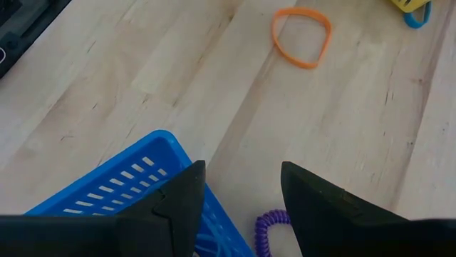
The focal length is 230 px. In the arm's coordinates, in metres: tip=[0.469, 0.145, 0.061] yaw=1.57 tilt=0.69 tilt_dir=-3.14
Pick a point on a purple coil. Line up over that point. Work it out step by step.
Purple coil: at (261, 227)
Spot straight below the gripper: (240, 183)
Error right in the image ≈ 0.015 m
Error up in the image ≈ -0.031 m
Image right, in the arm's axes = (cos(yaw), sin(yaw)) = (cos(1.57), sin(1.57)) = (0.001, 1.000)
Image up, in the arm's axes = (-sin(yaw), cos(yaw)) = (-1.000, 0.001)
Move = error right × image right + error up × image up = 0.015 × (0.001, 1.000) + (-0.031) × (-1.000, 0.001) = (0.031, 0.015) m
Target = tip + move = (0.469, 0.145) + (0.031, 0.015) = (0.500, 0.160) m
Length of the move = √(0.031² + 0.015²) = 0.034 m
Lined up to begin with (within 0.02 m)? 0.034 ≥ 0.02, so no
